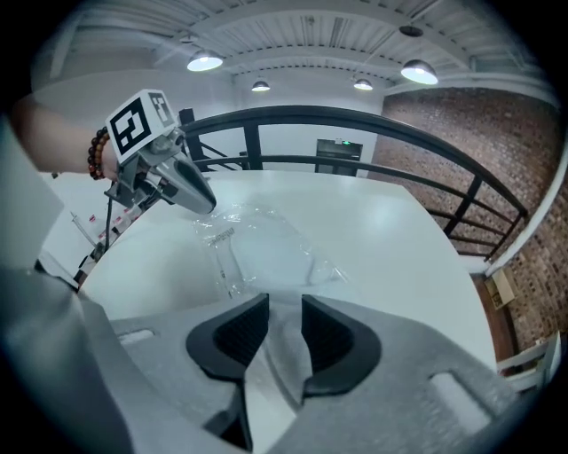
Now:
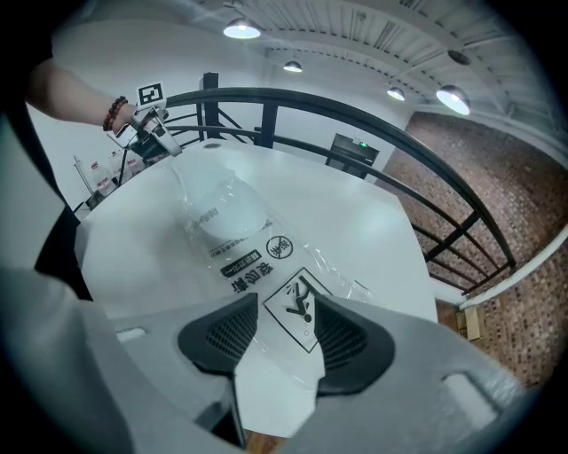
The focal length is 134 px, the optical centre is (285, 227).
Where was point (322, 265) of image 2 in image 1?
[379, 300]
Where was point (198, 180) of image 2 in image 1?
[198, 226]
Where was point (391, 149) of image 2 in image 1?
[374, 139]
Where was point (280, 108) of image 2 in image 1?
[260, 127]
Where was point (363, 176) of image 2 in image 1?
[354, 173]
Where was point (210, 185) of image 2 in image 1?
[215, 231]
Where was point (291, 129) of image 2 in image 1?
[275, 145]
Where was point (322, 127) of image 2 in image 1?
[304, 136]
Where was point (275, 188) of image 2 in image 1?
[291, 217]
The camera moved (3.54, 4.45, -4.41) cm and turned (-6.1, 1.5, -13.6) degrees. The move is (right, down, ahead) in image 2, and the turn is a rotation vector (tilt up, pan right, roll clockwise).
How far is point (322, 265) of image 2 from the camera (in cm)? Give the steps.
Same point in image 1: (379, 300)
Lens distortion: too large to triangulate
Depth by eye ≈ 19.3 cm
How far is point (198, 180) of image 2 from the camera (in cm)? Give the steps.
Same point in image 1: (198, 226)
Lens distortion: too large to triangulate
Depth by eye ≈ 27.6 cm
